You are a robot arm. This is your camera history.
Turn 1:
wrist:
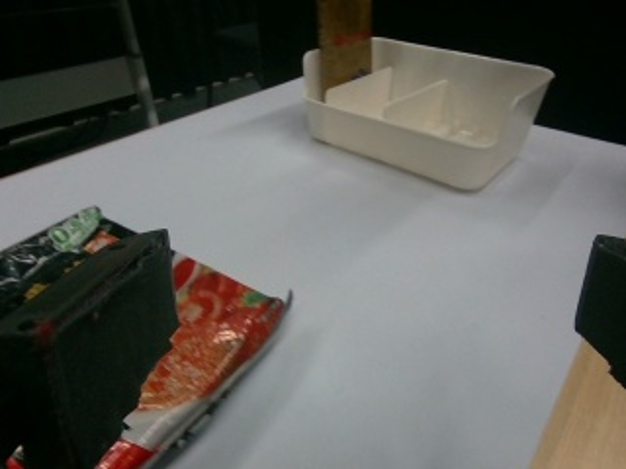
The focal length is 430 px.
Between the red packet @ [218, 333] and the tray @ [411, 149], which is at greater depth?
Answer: The tray.
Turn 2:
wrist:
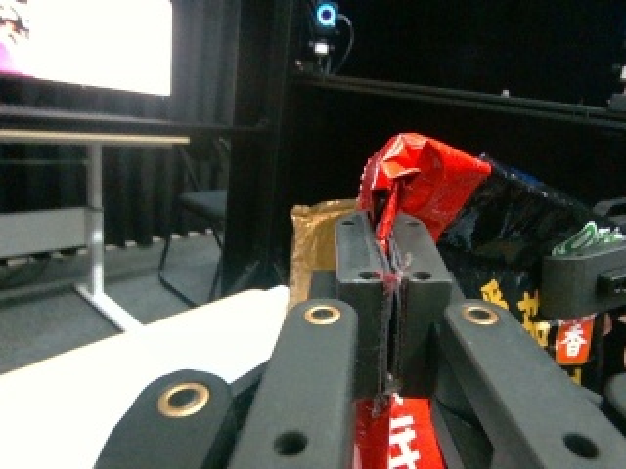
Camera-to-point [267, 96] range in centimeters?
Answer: 145.0 cm.
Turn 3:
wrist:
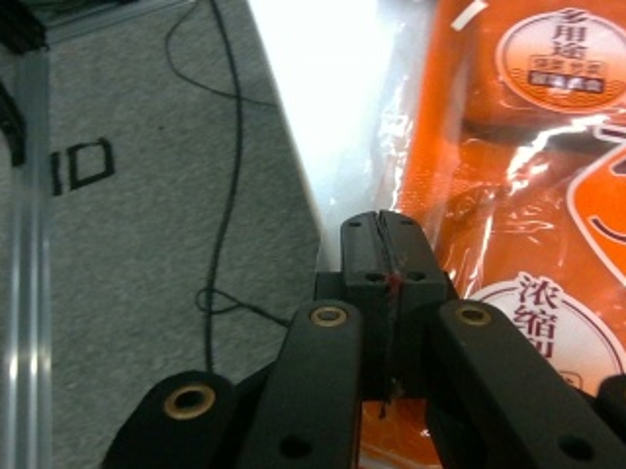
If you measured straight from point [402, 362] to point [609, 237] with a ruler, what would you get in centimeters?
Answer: 6.6 cm.
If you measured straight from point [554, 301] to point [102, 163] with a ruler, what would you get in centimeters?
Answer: 105.4 cm.
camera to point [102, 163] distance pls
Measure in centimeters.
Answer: 98.6 cm.
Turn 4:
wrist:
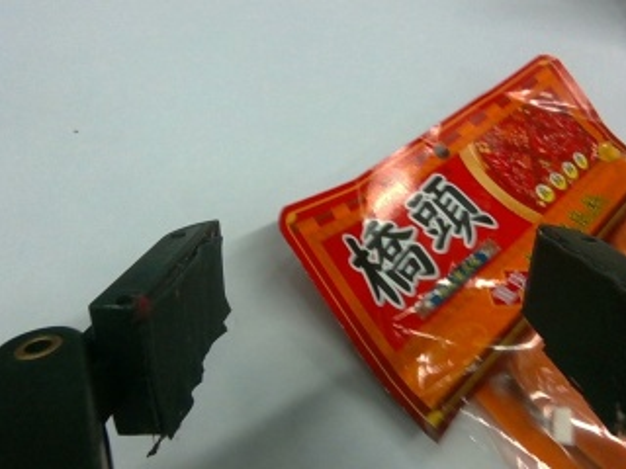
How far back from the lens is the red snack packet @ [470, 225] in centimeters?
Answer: 16.6 cm.
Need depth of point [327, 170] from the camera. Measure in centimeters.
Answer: 19.1 cm.
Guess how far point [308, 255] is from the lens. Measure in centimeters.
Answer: 14.0 cm.
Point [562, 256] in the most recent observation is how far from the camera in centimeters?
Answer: 8.2 cm.
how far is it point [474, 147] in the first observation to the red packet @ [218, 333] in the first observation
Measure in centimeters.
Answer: 26.7 cm.
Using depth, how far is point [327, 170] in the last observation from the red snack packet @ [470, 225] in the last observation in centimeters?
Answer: 6.6 cm.
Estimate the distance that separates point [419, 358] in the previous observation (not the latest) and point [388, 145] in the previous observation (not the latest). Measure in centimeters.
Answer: 7.0 cm.
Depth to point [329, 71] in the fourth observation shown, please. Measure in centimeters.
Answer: 23.0 cm.
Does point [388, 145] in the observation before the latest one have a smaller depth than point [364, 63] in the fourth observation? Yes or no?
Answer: Yes.
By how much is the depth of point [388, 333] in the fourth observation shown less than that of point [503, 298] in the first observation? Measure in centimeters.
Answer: 15.0 cm.
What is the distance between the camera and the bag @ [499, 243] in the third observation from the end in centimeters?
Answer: 14.5 cm.
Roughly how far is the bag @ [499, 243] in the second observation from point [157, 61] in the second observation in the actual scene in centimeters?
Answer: 172.3 cm.
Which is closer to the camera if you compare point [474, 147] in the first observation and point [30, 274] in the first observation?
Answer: Point [30, 274] in the first observation.
